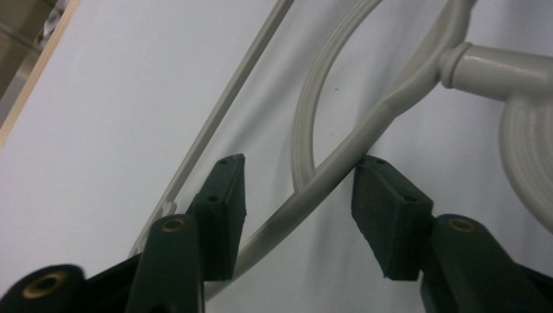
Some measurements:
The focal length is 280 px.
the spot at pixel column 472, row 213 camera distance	0.119 meters
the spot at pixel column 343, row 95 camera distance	0.162 meters
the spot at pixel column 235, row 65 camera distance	0.206 meters
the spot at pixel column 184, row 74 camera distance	0.227 meters
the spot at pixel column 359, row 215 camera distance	0.097 meters
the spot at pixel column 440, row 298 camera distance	0.061 meters
